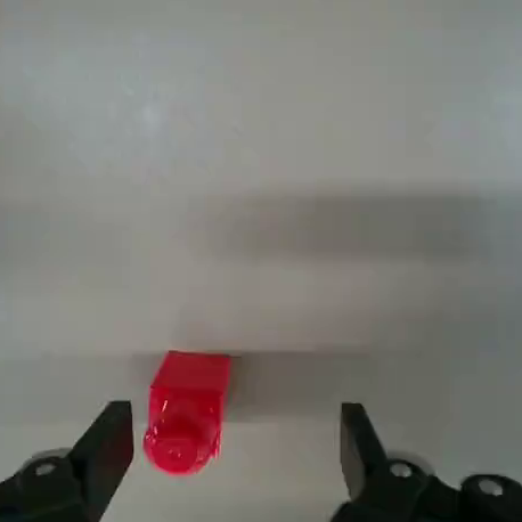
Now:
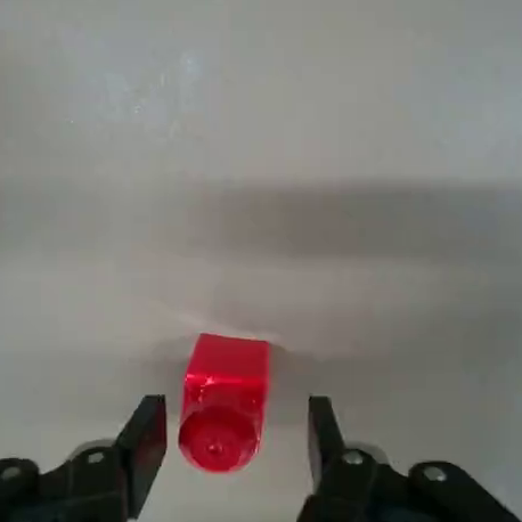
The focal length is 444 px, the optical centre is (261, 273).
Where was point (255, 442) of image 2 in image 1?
[213, 445]
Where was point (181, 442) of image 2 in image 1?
[146, 447]
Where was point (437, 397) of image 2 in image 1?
[386, 404]
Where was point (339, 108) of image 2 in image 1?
[282, 149]
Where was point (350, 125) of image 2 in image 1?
[293, 164]
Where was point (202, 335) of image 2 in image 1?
[169, 352]
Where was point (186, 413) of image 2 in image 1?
[151, 420]
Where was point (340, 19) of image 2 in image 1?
[279, 73]
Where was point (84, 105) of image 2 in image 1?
[57, 152]
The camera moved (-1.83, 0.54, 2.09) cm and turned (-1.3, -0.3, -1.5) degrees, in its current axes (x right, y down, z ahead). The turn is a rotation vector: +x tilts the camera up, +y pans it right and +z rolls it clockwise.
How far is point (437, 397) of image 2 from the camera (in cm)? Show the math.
In image 1: (386, 404)
Lens distortion: small
Without the rotation = (386, 404) rotated by (1.3, 0.3, 1.5) degrees = (384, 397)
Shift in x = 384 - 437 = -53 px
Pixels from centre = 384 - 261 = 123 px
Depth = (focal length * move right - pixels from centre * move ahead) / shift = (444 * (-1.83) - 123 * 2.09) / (-53) = (-812.52 - 257.07) / (-53) = -1069.59 / (-53) = 20.2 cm
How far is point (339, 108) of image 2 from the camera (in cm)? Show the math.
In image 1: (282, 149)
Lens distortion: small
Without the rotation = (282, 149) rotated by (1.3, 0.3, 1.5) degrees = (288, 139)
Shift in x = 288 - 339 = -51 px
Pixels from centre = 288 - 261 = 27 px
Depth = (focal length * move right - pixels from centre * move ahead) / shift = (444 * (-1.83) - 27 * 2.09) / (-51) = (-812.52 - 56.43) / (-51) = -868.95 / (-51) = 17.0 cm
